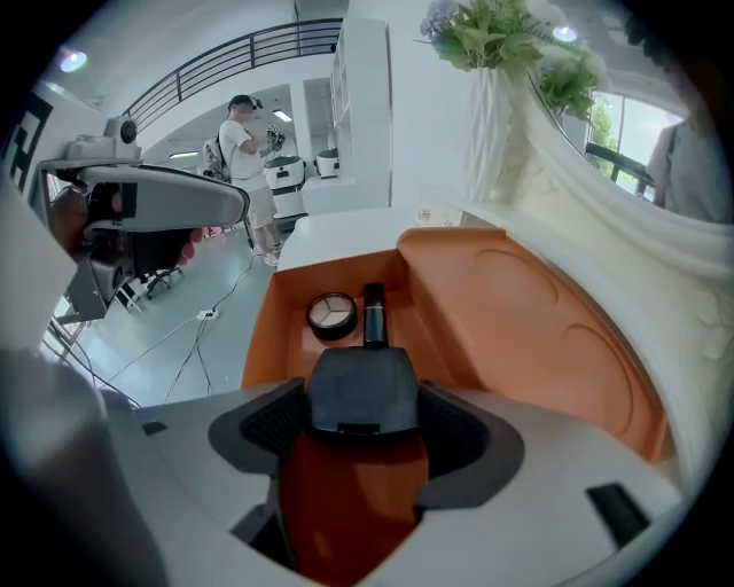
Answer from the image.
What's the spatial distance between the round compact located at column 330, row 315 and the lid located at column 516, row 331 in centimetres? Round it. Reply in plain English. Around 14 centimeters.
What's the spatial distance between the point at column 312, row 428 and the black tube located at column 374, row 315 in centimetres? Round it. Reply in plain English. Around 9 centimeters.
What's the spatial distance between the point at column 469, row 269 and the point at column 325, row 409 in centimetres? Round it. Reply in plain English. Around 15 centimeters.
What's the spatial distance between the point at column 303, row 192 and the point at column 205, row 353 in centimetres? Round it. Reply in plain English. Around 136 centimeters.
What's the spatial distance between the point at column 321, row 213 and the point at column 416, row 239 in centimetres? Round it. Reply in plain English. Around 116 centimeters.
